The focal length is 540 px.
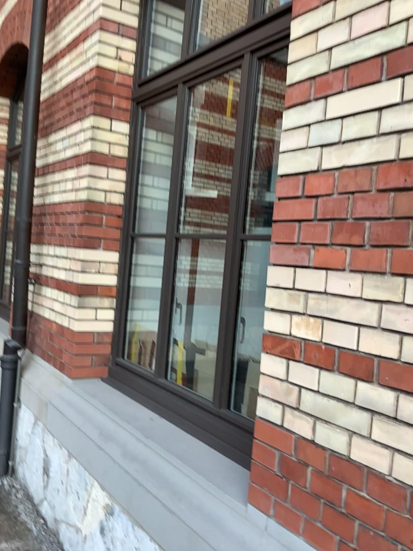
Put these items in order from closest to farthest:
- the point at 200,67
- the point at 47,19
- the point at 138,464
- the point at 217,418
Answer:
the point at 138,464, the point at 217,418, the point at 200,67, the point at 47,19

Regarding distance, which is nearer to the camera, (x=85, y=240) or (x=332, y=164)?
(x=332, y=164)

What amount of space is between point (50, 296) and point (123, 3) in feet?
6.11

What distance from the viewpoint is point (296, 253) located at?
1645 mm

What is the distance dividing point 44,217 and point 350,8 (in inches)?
102

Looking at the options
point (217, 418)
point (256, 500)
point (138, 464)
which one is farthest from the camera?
point (217, 418)

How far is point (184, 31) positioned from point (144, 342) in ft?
6.49

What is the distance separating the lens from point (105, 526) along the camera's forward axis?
8.16 ft

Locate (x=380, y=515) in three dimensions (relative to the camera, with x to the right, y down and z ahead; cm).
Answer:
(43, 59, 133)

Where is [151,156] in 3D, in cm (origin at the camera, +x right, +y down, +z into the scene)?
(-34, -73, 332)

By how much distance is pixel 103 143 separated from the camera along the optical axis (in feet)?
10.6

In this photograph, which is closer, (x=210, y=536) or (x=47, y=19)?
(x=210, y=536)

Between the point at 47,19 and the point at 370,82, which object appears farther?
the point at 47,19

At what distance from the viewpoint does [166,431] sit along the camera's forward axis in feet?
8.13

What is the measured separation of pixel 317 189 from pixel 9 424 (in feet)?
9.80

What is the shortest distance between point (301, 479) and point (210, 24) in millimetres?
2951

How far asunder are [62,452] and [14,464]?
3.27 feet

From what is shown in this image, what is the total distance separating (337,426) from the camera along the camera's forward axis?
147cm

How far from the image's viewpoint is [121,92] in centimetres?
325

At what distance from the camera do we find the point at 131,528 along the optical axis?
2.32 meters

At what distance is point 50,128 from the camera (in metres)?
3.67

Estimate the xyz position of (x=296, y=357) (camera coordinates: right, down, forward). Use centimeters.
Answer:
(27, 24, 161)

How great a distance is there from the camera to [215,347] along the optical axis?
2532 mm
